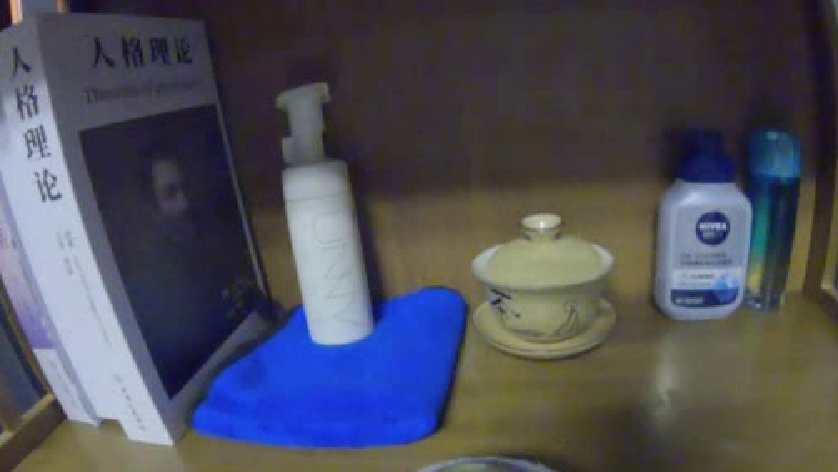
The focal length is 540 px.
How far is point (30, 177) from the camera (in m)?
0.215
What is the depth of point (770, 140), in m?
0.260
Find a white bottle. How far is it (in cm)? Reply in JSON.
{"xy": [702, 225], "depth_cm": 28.7}
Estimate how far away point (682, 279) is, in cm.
30.7
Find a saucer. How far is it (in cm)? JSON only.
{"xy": [545, 351], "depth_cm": 29.7}
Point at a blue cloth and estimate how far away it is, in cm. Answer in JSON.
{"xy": [309, 396], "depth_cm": 27.4}
